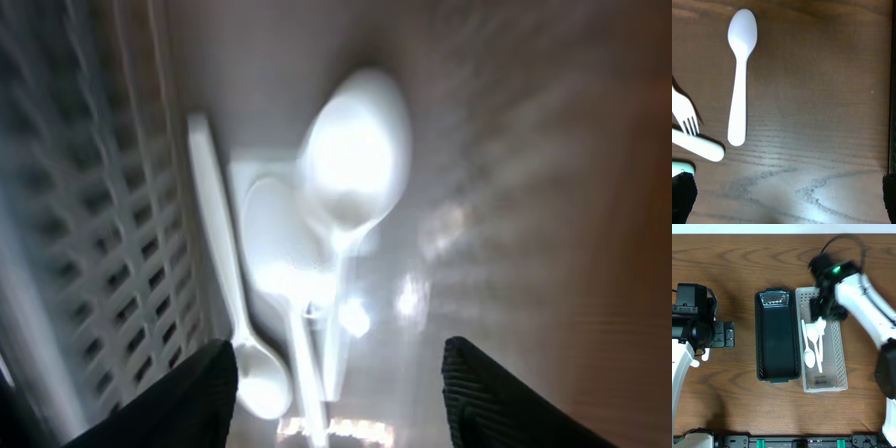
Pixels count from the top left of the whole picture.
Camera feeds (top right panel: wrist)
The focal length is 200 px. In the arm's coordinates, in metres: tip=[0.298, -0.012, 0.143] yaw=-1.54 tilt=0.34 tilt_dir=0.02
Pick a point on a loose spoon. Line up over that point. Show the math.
Loose spoon: at (737, 81)
Spot straight below the gripper: (785, 125)
Gap right in the picture: about -0.056 m
Gap up in the picture: about 0.054 m
Picture right, in the arm's axes = (cos(yaw), sin(yaw)) = (cos(-1.54), sin(-1.54)) = (0.031, -1.000)
Picture up, in the arm's axes = (-sin(yaw), cos(yaw)) = (1.000, 0.031)
Move = gap right * picture right + gap up * picture up = -0.056 * (0.031, -1.000) + 0.054 * (1.000, 0.031) = (0.052, 0.058) m
Goal = tip + move = (0.298, -0.012) + (0.052, 0.058) = (0.350, 0.046) m
Length of the move = sqrt(0.052^2 + 0.058^2) = 0.078 m
Lined up before the move (within 0.02 m)? 0.078 >= 0.02, so no
